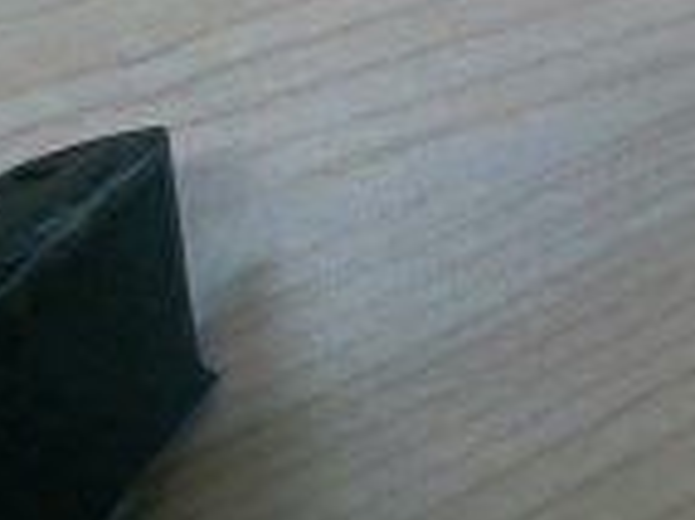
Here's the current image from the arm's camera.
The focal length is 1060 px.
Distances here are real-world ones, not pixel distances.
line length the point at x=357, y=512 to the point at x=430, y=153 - 1.6 in.
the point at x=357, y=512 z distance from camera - 4.7 in.
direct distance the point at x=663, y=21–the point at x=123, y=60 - 2.6 in.
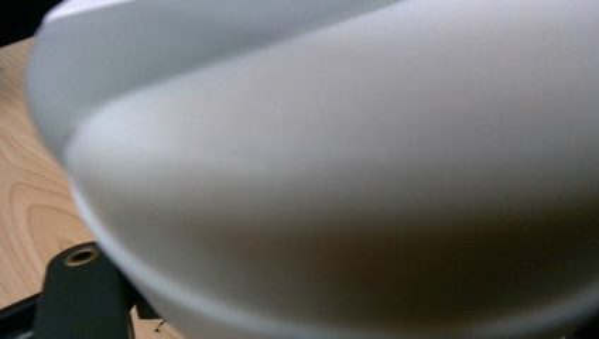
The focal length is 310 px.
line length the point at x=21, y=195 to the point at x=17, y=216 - 0.7 in.
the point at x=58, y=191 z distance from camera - 7.1 in.
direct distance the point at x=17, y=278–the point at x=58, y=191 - 2.1 in.
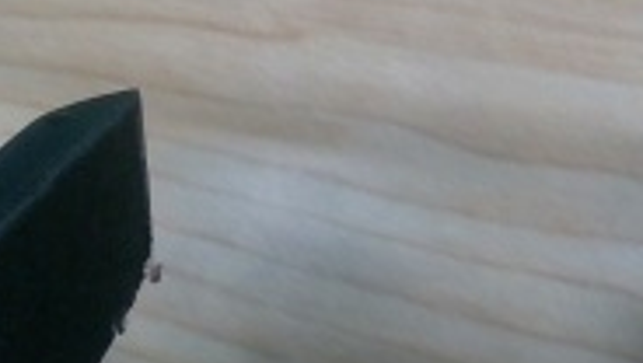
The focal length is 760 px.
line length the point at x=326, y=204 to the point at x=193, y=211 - 0.9 in.
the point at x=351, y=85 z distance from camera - 5.5 in.
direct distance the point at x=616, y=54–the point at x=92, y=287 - 4.0 in.
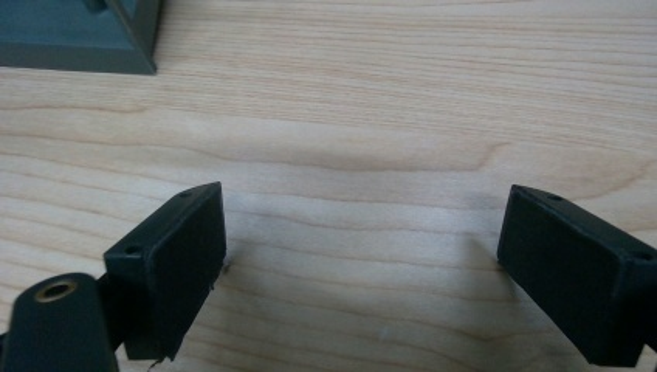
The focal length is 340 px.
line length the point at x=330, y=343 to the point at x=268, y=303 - 0.8 in.
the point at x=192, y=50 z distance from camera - 5.7 in.
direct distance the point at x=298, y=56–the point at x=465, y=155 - 3.1 in.
